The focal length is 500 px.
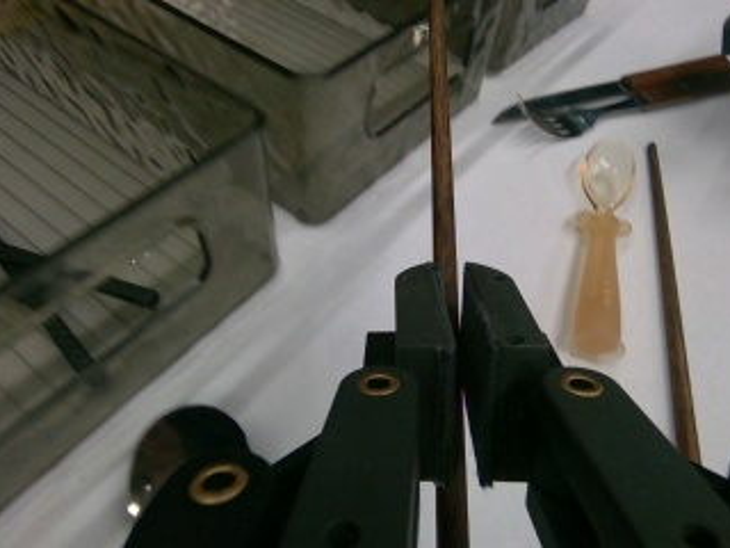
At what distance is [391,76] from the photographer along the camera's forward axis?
0.674 feet

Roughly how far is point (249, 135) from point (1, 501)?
130 mm

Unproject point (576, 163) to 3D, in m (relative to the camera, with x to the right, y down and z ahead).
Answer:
(0.119, -0.063, 0.271)

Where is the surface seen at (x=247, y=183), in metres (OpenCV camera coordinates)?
(-0.038, -0.029, 0.164)

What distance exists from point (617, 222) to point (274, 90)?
166 millimetres

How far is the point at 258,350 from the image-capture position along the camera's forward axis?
195 millimetres

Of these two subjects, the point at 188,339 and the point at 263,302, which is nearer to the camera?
the point at 188,339

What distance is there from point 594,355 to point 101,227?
0.180 meters

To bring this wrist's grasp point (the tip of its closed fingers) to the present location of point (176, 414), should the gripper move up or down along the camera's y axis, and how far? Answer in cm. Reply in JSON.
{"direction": "down", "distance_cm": 3.6}

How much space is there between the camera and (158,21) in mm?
201

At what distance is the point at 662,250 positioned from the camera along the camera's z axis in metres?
0.232

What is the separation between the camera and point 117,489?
0.537 feet

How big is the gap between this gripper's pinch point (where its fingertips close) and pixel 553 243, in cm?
14.4

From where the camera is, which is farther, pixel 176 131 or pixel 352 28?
pixel 352 28

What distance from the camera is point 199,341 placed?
0.640 ft

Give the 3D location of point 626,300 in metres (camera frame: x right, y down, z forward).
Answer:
(0.119, 0.012, 0.217)

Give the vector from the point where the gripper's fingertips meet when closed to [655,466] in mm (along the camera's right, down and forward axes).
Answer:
(13, 14, -60)

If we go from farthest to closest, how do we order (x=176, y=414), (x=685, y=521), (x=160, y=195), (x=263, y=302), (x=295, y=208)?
(x=295, y=208) > (x=263, y=302) > (x=176, y=414) > (x=160, y=195) > (x=685, y=521)

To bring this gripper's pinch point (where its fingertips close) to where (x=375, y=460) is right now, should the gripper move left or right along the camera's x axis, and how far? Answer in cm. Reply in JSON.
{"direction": "left", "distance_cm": 1.8}

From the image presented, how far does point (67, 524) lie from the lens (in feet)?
0.517

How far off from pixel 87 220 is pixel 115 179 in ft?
0.086

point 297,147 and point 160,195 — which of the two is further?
point 297,147

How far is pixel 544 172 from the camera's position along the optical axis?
0.866 ft

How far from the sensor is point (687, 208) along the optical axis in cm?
25.4

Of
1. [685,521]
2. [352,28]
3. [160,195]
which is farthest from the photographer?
[352,28]

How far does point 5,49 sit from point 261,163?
0.202 meters

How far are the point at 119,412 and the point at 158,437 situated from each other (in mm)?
30
